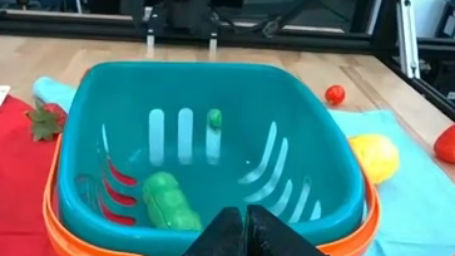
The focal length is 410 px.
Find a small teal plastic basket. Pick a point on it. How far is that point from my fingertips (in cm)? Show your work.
Where the fingertips would meet: pixel (243, 225), depth ≈ 11.0 cm
Small teal plastic basket: pixel (272, 161), depth ≈ 34.4 cm
Ahead = object depth - fingertip depth = 34.4 - 11.0 = 23.4 cm
Right of the fingertips ≈ 4.7 cm
Down from the fingertips ≈ -1.3 cm
Total distance = sqrt(ahead^2 + right^2 + down^2) = sqrt(23.4^2 + 4.7^2 + (-1.3)^2) = 23.9 cm
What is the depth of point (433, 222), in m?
0.332
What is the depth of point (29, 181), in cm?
33.5
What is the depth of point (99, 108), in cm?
31.0
